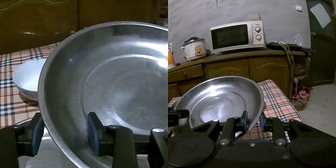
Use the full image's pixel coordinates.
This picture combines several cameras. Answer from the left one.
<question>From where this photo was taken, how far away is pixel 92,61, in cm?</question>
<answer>roughly 23.6 cm</answer>
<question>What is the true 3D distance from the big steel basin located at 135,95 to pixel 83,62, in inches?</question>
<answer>roughly 2.8 in</answer>
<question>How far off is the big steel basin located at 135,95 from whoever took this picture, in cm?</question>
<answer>roughly 21.4 cm</answer>
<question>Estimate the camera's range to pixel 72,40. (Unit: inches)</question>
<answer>roughly 8.9 in</answer>
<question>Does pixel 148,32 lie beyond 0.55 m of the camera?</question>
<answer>no</answer>
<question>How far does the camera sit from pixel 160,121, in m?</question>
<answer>roughly 0.192 m</answer>
